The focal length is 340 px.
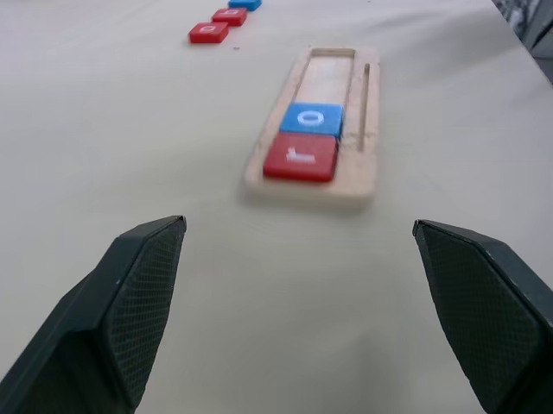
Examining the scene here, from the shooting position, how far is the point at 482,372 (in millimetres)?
69

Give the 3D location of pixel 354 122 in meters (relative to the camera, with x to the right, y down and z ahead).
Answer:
(0.039, -0.045, 0.173)

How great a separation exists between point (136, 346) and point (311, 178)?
0.094 meters

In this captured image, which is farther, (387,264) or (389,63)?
(389,63)

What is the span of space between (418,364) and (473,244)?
0.032m

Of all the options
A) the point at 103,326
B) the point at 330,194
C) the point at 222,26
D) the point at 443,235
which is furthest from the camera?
the point at 222,26

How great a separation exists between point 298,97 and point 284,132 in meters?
0.051

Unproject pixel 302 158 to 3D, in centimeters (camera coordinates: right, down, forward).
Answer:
(1.1, -2.2, 14.6)

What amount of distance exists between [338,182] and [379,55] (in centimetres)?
15.5

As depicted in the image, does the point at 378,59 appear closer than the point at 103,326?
No

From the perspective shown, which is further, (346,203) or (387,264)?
(346,203)

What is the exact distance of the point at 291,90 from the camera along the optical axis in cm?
20.4

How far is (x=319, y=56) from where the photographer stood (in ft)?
0.801

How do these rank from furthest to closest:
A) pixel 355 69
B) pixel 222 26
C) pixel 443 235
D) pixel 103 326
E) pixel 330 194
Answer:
1. pixel 222 26
2. pixel 355 69
3. pixel 330 194
4. pixel 443 235
5. pixel 103 326

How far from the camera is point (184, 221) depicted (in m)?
0.107

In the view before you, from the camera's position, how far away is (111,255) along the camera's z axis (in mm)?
68

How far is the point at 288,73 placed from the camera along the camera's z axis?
0.770ft

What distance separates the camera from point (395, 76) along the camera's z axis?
0.725 feet

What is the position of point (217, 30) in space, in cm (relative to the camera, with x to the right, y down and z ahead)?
(-5.2, -15.5, 29.0)

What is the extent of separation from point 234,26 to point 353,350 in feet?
1.044

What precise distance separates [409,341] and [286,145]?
9.7 centimetres

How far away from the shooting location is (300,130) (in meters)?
0.161

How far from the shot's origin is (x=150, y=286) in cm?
7.3
